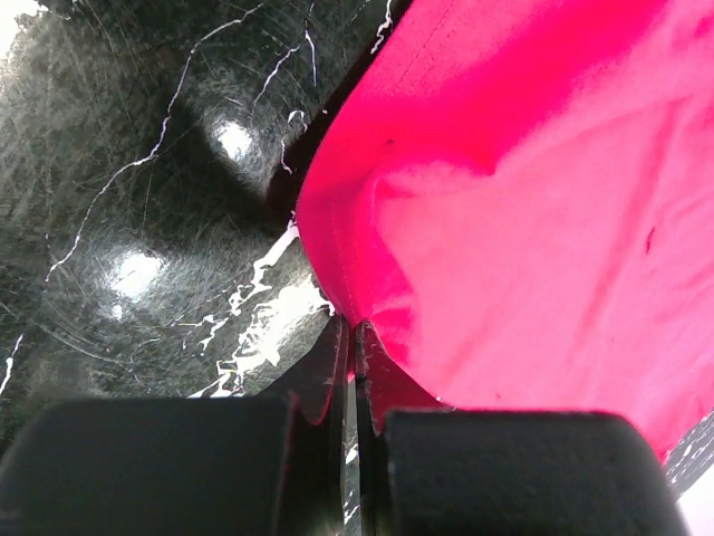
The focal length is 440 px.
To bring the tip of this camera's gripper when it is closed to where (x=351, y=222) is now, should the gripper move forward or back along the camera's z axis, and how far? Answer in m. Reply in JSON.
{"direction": "forward", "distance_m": 0.019}

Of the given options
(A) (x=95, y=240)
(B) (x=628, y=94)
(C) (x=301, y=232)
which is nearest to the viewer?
(A) (x=95, y=240)

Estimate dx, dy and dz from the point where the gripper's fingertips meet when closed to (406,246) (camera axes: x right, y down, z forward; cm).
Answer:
(2.3, -3.1, 4.2)

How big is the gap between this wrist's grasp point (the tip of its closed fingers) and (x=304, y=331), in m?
0.058

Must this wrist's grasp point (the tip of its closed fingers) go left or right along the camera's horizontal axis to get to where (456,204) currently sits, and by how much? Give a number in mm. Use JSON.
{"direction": "right", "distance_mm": 47}

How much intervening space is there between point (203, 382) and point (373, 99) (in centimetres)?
13.7

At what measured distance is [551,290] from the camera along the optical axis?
255mm

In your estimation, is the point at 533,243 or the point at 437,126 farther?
the point at 533,243

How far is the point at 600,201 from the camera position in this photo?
0.789 feet

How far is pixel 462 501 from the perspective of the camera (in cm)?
3.7

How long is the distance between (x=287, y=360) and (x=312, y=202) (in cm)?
7.9

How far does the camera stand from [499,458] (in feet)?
0.115

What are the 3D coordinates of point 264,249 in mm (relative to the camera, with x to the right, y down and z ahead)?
(-37, -9, 173)

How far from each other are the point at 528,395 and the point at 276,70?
0.251 m

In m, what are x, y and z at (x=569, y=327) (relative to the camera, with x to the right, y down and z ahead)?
(0.135, 0.036, 0.276)

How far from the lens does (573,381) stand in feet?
0.999

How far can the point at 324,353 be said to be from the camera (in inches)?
4.23

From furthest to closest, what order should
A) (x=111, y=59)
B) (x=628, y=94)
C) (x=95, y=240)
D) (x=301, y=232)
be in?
(x=628, y=94) > (x=301, y=232) > (x=95, y=240) > (x=111, y=59)

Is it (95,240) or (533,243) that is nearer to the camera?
(95,240)

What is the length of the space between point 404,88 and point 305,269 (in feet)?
0.271

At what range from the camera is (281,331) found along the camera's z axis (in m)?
0.196

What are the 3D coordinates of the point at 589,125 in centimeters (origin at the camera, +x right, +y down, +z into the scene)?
(11.1, -7.0, 20.7)

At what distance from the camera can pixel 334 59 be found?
5.94 inches

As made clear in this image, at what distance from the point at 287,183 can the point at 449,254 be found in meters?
0.086

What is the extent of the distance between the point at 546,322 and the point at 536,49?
0.155 m

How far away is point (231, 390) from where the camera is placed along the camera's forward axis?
0.652ft

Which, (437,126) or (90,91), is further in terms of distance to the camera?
(437,126)
